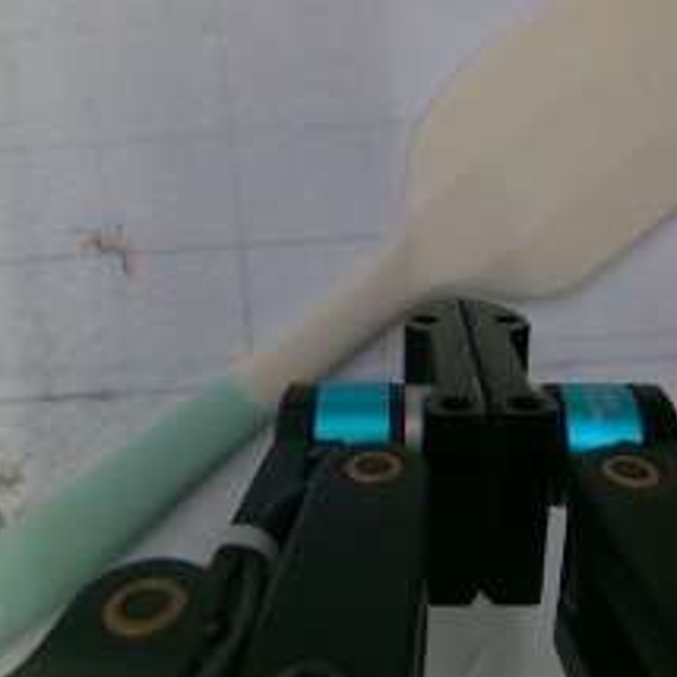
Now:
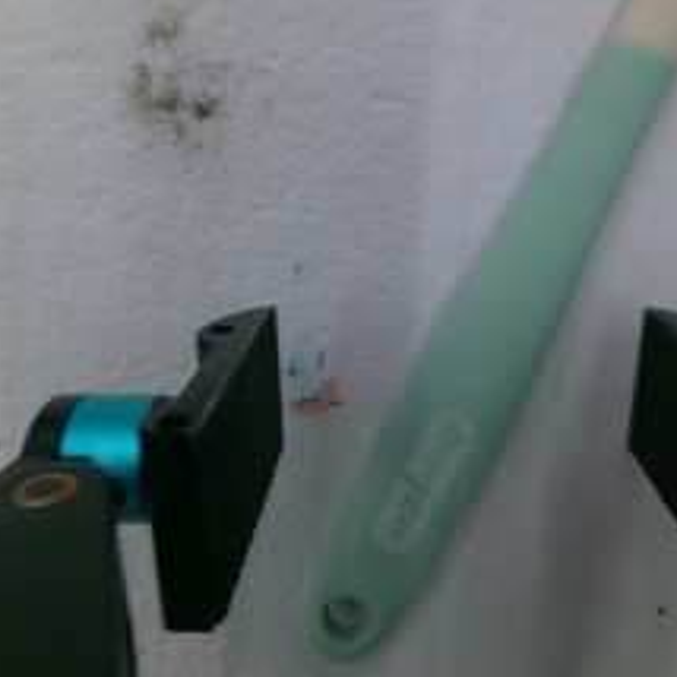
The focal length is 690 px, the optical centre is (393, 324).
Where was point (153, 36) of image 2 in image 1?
[0, 485]
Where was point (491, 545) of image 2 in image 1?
out of view
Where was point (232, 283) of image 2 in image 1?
hidden
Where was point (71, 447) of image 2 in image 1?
on the gripper
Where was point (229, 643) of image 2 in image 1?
out of view
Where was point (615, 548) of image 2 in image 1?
out of view
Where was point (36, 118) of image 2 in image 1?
out of view
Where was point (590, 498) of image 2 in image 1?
out of view
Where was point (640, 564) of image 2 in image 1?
out of view
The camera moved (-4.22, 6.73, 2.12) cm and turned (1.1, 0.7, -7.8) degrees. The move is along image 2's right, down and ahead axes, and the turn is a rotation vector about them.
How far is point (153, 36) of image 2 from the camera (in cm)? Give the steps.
Match in image 1: (0, 485)
Lens distortion: small
Without the rotation = (0, 485) rotated by (-1.1, -0.7, 7.8) degrees = (-32, 444)
Disparity in y = 444 − 36 = 408 px
Pixels from centre = 444 − 324 = 120 px
Depth = (focal length × move down − pixels from centre × move ahead) ÷ disparity = (690 × 6.73 − 120 × 2.12) ÷ 408 = (4643.7 − 254.4) ÷ 408 = 4389.3 ÷ 408 = 10.8 cm
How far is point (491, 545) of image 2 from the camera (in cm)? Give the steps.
Match in image 1: out of view, so can't triangulate
Estimated depth ≈ 11.6 cm
